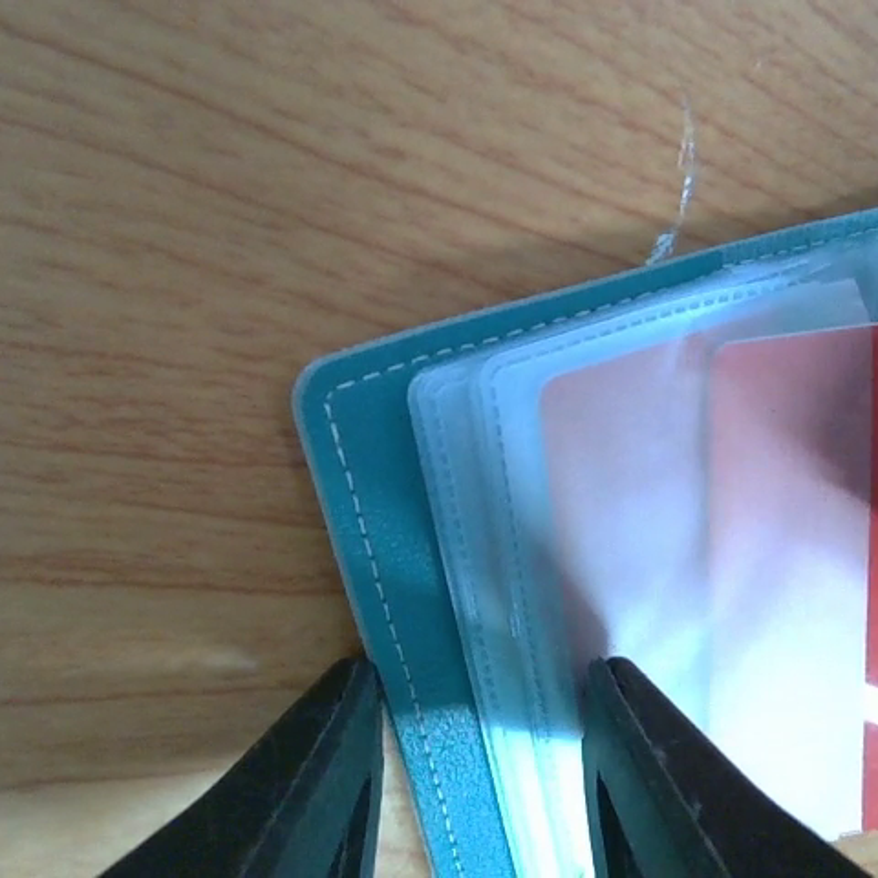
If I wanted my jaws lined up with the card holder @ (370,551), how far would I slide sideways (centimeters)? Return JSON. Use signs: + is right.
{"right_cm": -1.3}
